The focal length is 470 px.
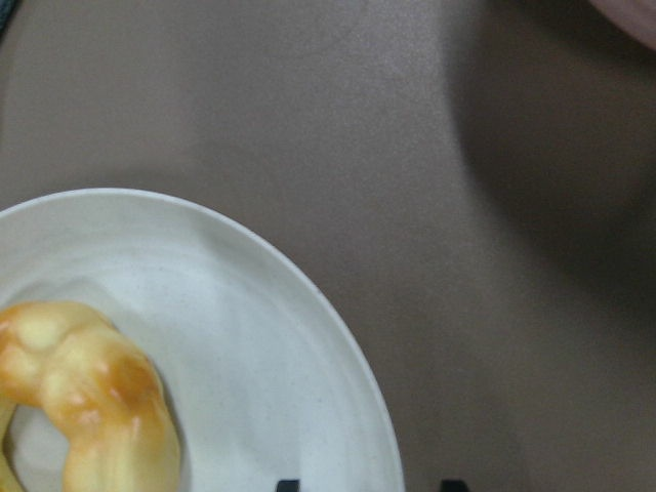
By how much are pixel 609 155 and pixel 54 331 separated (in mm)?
199

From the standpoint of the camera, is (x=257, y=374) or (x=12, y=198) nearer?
(x=257, y=374)

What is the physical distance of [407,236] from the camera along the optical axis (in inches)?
6.62

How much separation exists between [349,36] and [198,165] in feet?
0.25

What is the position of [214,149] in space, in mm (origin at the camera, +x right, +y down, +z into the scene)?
(-44, -37, 182)

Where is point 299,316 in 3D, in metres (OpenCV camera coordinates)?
(-0.010, 0.025, 0.164)

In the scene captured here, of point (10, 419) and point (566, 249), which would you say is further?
point (10, 419)

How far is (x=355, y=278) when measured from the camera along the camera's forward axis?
0.17 meters

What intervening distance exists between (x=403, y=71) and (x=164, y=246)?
0.358 feet

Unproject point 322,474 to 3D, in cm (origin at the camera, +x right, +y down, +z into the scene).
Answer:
(-0.2, 7.9, 16.3)

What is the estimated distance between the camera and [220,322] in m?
0.17

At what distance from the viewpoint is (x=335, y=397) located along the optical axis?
0.531ft

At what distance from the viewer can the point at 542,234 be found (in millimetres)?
161

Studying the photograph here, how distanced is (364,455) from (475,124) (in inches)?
4.69

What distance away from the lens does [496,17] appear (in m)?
0.17

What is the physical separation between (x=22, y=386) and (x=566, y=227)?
0.20m

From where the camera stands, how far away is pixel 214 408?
6.83 inches

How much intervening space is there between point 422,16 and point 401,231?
0.259 ft

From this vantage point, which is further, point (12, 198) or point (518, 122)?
point (12, 198)

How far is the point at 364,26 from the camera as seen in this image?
176 millimetres

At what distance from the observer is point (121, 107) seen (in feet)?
0.62
